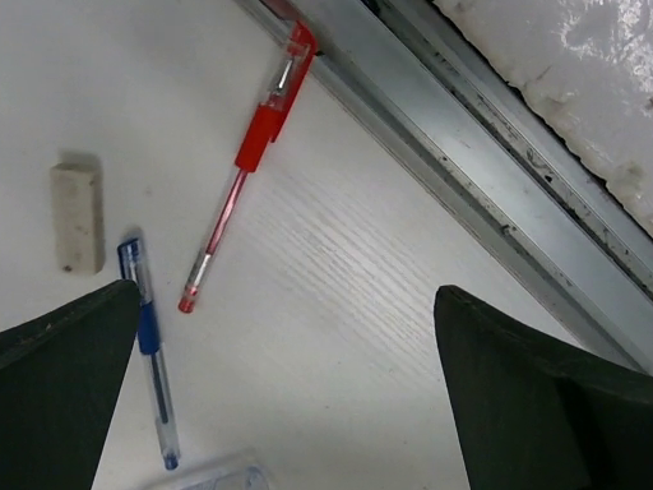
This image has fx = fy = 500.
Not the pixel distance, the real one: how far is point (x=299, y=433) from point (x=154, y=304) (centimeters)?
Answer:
10.9
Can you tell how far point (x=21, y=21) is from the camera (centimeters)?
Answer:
20.6
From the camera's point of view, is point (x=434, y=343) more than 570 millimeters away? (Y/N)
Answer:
N
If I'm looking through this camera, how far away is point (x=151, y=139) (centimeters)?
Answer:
22.3
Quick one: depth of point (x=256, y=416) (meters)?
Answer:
0.280
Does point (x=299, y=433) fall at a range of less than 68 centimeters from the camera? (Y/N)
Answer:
Y
